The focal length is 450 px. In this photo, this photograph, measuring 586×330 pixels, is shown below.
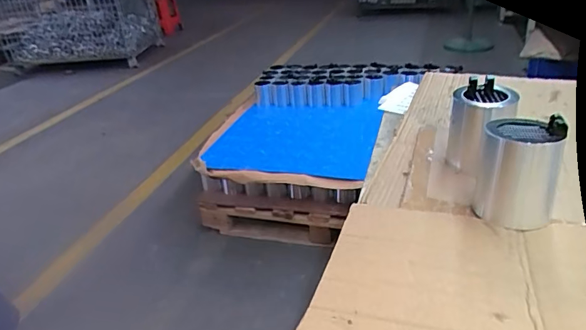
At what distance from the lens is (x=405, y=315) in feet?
1.343

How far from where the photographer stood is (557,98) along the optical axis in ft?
2.866

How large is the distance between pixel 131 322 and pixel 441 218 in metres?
1.363

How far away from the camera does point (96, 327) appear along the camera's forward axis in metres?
1.567

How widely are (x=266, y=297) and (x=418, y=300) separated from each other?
3.956 ft

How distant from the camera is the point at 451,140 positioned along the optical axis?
689mm

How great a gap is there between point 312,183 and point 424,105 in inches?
30.43

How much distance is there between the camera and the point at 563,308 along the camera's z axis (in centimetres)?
41.4

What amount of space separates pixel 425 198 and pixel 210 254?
1319mm

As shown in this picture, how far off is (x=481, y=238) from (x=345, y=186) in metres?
1.082

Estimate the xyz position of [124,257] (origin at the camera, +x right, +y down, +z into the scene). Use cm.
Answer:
(-67.4, 37.0, 178.8)

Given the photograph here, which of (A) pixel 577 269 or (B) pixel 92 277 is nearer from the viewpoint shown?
(A) pixel 577 269

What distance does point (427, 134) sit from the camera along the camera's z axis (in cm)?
77.9

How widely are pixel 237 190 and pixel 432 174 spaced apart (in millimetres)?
1202

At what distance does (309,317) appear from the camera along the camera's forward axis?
0.414m

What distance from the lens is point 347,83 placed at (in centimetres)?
220.3

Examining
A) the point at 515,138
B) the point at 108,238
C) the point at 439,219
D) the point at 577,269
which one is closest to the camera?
the point at 577,269

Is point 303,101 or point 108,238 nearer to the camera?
point 108,238

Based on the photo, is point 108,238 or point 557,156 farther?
point 108,238

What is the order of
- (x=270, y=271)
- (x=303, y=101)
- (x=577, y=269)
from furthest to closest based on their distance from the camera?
(x=303, y=101) → (x=270, y=271) → (x=577, y=269)

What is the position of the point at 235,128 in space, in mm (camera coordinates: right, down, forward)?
(-265, -167, 2064)

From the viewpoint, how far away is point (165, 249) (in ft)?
5.899

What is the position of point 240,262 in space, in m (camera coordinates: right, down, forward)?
(-0.205, 0.378, 1.731)
